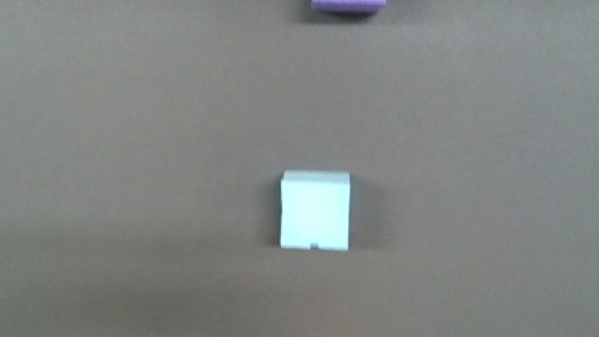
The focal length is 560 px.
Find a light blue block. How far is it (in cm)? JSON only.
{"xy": [315, 195], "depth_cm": 48.5}
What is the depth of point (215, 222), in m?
0.565
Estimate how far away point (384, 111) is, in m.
0.529
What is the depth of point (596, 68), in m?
0.503
